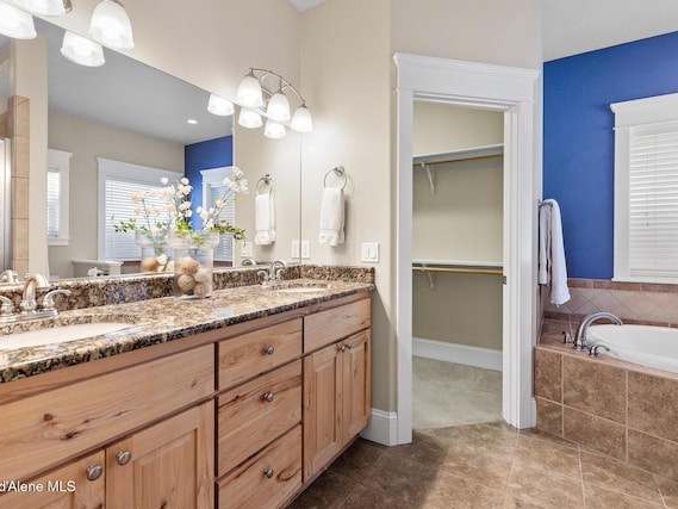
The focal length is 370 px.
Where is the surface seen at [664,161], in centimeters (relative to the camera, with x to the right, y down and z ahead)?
(253, -72, 291)

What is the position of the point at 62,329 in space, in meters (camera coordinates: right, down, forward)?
(-0.86, 0.23, 1.14)

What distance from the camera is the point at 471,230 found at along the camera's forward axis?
3.41 metres

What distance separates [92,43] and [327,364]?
1.61 meters

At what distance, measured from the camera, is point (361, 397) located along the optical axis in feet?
6.62

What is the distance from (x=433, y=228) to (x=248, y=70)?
2202mm

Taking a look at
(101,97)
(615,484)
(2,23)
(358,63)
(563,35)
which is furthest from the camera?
(563,35)

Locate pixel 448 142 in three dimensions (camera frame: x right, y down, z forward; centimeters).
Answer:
(102, -105, 348)

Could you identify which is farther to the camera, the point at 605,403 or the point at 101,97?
the point at 605,403

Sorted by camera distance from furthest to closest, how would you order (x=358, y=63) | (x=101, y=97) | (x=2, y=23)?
(x=358, y=63) → (x=101, y=97) → (x=2, y=23)

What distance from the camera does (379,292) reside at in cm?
215

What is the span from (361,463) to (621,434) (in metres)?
1.38

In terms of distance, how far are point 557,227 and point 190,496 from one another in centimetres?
253

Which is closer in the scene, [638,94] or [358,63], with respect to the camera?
[358,63]

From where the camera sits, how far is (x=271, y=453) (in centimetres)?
137

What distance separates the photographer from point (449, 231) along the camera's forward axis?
3.51 m

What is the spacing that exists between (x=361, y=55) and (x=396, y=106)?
0.40m

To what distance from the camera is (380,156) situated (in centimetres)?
213

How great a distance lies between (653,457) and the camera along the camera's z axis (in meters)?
1.87

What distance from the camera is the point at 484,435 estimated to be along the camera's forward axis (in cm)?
222

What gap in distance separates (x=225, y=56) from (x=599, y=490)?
283 cm

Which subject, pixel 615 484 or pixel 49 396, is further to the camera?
pixel 615 484

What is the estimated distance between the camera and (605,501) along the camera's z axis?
1651 mm
